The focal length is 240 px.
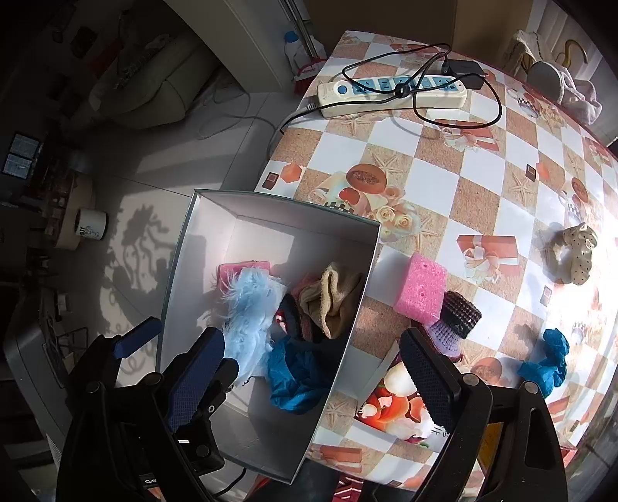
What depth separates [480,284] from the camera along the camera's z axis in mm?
237

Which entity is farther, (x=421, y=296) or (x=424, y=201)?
(x=424, y=201)

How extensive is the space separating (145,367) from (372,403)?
1.521 meters

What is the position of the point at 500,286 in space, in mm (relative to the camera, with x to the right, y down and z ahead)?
(236, 28, 228)

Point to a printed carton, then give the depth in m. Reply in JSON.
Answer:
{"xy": [402, 406], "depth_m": 0.190}

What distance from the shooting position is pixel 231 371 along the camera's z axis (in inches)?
5.45

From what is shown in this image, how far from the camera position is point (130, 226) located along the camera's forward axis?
1244 mm

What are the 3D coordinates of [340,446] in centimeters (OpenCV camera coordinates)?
(3.9, 25.3, 25.6)

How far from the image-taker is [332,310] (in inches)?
8.15

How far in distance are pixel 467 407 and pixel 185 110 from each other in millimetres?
1503

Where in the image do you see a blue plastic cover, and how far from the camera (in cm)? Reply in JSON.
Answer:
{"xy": [297, 379], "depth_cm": 22.5}

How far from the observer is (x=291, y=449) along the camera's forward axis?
0.237 metres

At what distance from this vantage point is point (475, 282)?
239 mm

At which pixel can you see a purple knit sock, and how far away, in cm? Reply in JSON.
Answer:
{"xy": [456, 321], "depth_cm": 20.0}

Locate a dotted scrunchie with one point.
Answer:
(576, 250)

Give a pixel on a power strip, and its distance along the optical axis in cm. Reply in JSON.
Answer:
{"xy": [390, 94], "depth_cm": 25.2}

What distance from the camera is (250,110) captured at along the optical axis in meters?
1.029

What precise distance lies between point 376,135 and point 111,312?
1.922 metres

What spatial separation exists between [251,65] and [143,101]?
0.627 metres

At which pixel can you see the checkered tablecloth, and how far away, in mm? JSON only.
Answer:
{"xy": [464, 185], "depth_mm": 250}

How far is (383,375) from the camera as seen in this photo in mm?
206

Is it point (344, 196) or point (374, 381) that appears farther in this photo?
point (344, 196)

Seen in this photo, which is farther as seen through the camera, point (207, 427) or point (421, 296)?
point (421, 296)
